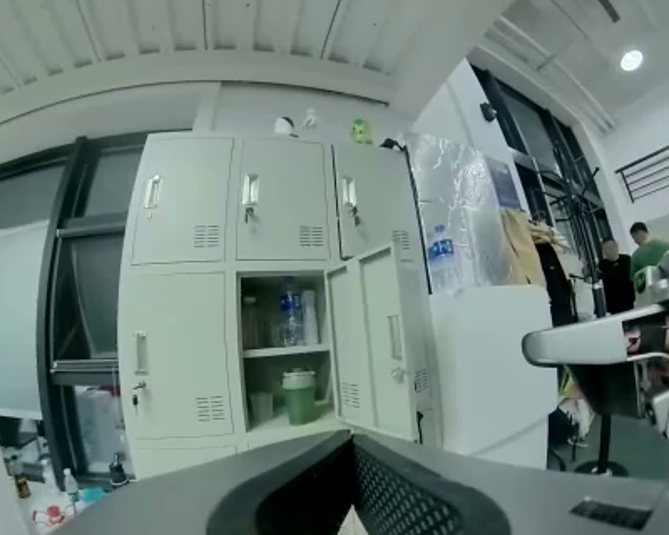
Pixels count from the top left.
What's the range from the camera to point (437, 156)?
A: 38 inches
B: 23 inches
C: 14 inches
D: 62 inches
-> A
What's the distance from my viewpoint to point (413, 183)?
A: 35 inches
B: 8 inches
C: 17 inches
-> A
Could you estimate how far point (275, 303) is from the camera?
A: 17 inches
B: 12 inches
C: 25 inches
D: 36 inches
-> D
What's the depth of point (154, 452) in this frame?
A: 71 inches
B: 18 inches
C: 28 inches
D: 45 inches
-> B
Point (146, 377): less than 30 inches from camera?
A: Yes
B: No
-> A
